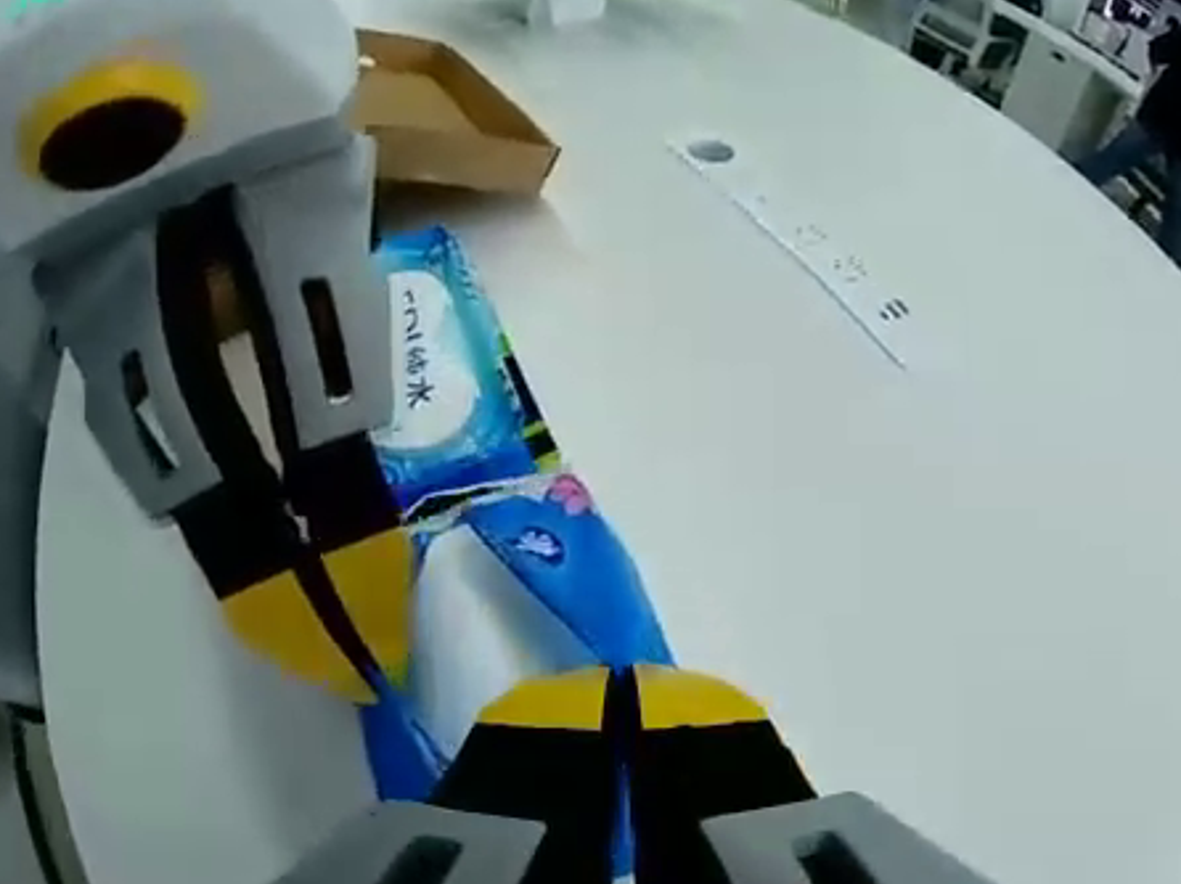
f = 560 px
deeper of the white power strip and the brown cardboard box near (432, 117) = The brown cardboard box
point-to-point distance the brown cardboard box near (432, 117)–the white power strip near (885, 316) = 395 millimeters
